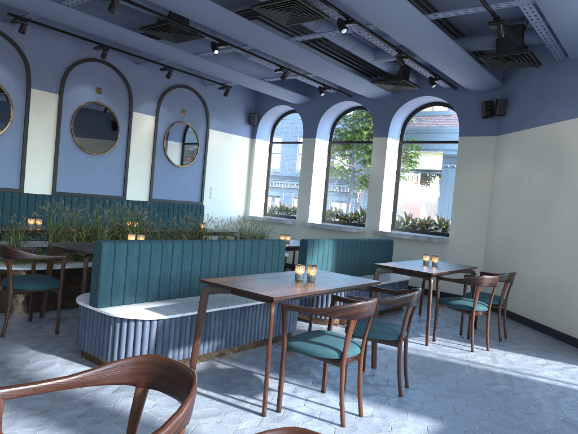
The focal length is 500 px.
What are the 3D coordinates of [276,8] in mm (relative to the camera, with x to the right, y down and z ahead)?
(-138, -2267, 5440)

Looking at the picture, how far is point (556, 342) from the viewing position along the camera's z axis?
19.2 ft

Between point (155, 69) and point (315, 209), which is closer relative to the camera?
point (155, 69)

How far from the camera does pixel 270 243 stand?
5212mm

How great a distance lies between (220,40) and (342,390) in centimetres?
524

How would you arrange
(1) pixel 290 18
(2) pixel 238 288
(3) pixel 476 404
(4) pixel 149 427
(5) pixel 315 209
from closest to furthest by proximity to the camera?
(4) pixel 149 427 → (2) pixel 238 288 → (3) pixel 476 404 → (1) pixel 290 18 → (5) pixel 315 209

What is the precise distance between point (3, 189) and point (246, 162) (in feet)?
16.6

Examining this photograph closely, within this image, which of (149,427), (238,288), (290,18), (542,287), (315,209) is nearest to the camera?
(149,427)

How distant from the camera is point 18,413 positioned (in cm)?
291

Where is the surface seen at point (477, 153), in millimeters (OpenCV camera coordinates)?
(3026, -1012, 8046)

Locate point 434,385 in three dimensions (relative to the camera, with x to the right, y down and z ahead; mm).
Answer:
(1175, 1352, 4030)

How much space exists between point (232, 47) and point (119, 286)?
435 centimetres

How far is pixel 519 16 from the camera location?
6.19 m

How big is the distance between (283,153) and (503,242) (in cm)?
529

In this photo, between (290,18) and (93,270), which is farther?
(290,18)

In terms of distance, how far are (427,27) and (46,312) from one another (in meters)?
5.12

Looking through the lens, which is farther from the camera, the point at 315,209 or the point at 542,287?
the point at 315,209

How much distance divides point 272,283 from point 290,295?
394 millimetres

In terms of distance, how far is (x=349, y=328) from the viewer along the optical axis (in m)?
3.09

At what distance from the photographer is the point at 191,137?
31.8 ft

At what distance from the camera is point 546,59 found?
6.76 meters

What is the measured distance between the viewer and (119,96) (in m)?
8.43

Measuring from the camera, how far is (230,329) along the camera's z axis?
4.26 meters
